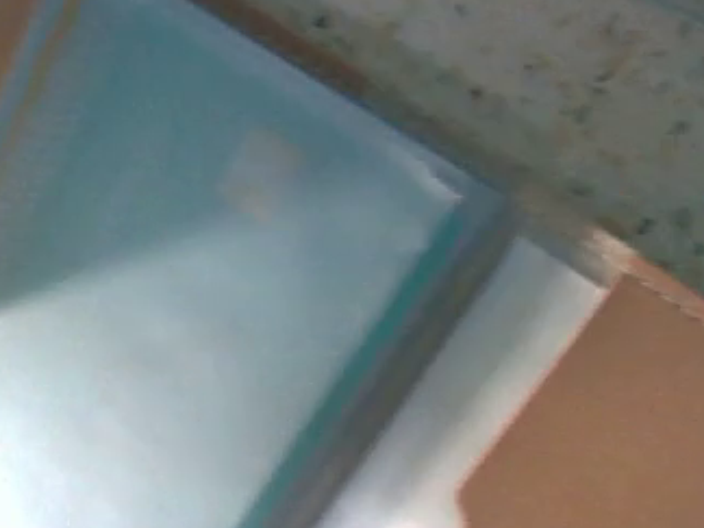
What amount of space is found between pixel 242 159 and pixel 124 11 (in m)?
0.031

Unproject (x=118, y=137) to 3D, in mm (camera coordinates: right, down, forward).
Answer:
(-32, -17, 117)

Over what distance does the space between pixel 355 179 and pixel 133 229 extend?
3.2 centimetres

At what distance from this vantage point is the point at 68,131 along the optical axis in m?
0.119

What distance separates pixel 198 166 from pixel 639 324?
0.213 feet

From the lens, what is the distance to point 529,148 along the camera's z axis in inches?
4.77

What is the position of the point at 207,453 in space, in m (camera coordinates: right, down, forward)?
(-0.021, 0.027, 0.121)

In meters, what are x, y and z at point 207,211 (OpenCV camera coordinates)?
(-0.020, -0.007, 0.116)

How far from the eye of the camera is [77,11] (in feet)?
0.423

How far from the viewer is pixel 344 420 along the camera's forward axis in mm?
122

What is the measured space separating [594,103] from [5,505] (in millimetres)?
107

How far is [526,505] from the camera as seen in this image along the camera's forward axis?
124mm

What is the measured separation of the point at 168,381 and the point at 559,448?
5.7 cm

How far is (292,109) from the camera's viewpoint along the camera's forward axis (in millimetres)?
113

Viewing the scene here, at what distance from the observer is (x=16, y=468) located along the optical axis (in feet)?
0.423

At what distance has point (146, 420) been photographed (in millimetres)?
122

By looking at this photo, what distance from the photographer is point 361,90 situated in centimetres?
12.4

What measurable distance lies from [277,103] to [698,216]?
0.193 feet
